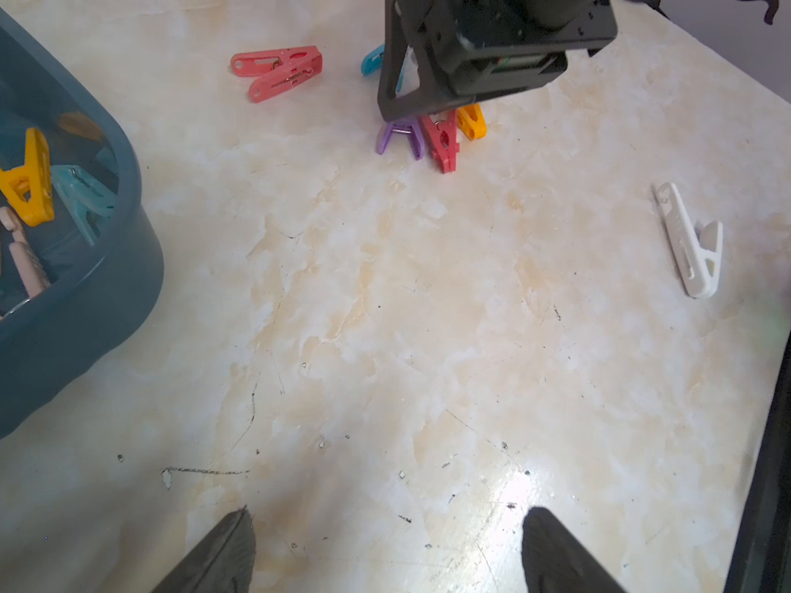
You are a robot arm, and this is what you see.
Taking horizontal pixel position as a number rising toward the right, does the white clothespin at pixel [697, 250] score lower than the red clothespin at pixel [283, 68]?
No.
Swiping the red clothespin at pixel [283, 68] toward the gripper: right or left, from the camera's view?
Right.
